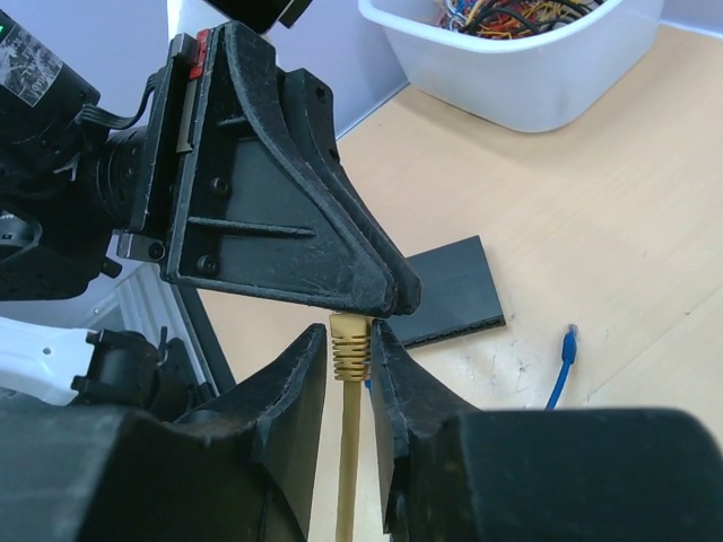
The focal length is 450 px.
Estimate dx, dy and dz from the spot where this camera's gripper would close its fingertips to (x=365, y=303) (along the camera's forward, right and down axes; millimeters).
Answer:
(-11, 6, -10)

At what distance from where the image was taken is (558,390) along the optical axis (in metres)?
0.389

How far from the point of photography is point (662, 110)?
1.620ft

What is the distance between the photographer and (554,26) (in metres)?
0.544

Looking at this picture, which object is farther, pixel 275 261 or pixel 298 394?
pixel 275 261

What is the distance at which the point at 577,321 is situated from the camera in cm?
41.5

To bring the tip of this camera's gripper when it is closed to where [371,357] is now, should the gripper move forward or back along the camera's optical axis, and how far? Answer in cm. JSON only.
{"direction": "back", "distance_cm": 2.0}

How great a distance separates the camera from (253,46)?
16.8 cm

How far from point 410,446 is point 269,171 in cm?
13.0

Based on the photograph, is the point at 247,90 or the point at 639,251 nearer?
the point at 247,90

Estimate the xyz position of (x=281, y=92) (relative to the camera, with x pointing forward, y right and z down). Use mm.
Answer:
(191, -35, -78)

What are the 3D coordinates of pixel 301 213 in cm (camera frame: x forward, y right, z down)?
(15.4, -2.2, -2.1)

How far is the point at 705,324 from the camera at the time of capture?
14.68 inches

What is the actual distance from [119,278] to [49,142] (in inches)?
23.48

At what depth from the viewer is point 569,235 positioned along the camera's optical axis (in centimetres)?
46.2

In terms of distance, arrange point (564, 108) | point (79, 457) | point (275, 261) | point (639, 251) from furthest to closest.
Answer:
1. point (564, 108)
2. point (639, 251)
3. point (275, 261)
4. point (79, 457)

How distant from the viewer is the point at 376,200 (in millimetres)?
597

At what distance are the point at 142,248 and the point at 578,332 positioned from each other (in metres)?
0.379

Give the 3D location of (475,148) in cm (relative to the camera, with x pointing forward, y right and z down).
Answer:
(57.5, 14.4, -16.2)

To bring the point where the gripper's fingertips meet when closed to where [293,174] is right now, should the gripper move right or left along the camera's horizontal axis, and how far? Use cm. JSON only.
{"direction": "left", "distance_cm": 1.9}

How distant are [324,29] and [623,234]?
19.23 inches

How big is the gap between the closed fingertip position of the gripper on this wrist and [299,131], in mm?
88

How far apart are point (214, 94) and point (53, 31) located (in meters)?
0.491

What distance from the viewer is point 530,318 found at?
434 millimetres

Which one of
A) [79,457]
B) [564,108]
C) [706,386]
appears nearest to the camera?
[79,457]

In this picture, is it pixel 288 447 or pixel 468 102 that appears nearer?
pixel 288 447

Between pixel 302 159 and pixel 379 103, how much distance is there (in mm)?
635
